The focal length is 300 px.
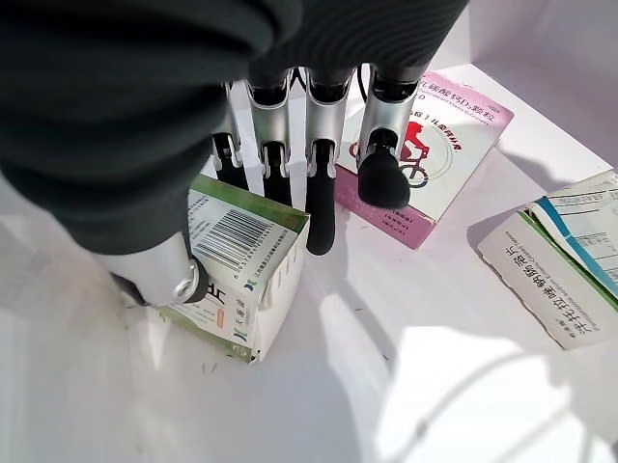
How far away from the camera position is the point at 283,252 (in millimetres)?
105

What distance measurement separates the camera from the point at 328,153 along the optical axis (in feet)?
0.47

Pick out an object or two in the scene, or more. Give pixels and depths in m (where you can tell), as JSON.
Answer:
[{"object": "green-and-white medicine box", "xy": [241, 270], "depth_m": 0.099}, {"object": "pink-and-white box", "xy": [435, 145]}]
